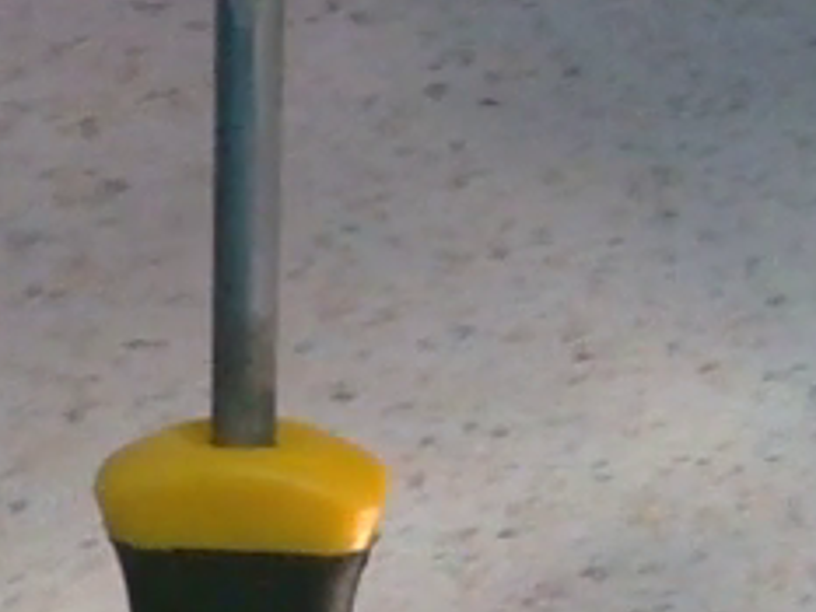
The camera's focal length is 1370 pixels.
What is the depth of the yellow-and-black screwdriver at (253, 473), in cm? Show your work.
True size ≈ 1.6 cm
Edge pixels: (103, 473), (383, 473)
Apparent size = 383 - 103 = 280 px
Depth = focal length · true size / apparent size = 1370 · 1.6 / 280 = 7.8 cm
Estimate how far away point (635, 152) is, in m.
0.284
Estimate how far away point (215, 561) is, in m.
0.079
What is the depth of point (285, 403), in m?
0.257
